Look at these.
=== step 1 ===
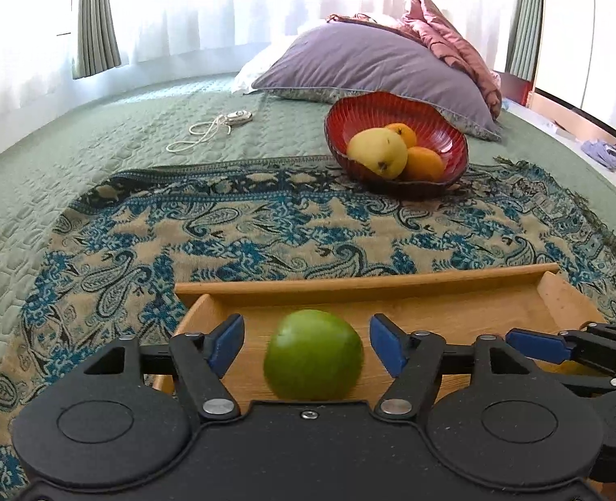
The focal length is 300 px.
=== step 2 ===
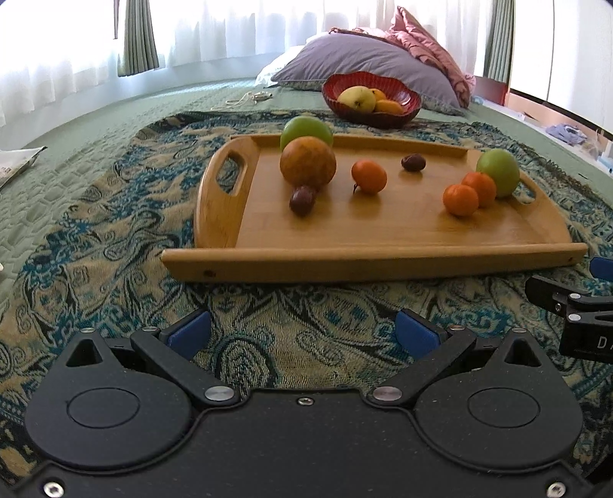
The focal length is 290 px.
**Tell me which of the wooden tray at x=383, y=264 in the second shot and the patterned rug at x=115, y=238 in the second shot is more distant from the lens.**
Looks like the patterned rug.

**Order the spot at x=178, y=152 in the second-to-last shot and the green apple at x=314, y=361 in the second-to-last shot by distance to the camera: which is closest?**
Pretty sure it's the green apple at x=314, y=361 in the second-to-last shot.

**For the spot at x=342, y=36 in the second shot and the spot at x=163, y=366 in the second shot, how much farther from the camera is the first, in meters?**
Approximately 0.835m.

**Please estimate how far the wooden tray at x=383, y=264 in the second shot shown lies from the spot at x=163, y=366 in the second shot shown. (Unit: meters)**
I'd say 0.141m.

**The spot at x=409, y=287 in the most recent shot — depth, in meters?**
It's 0.181m away.

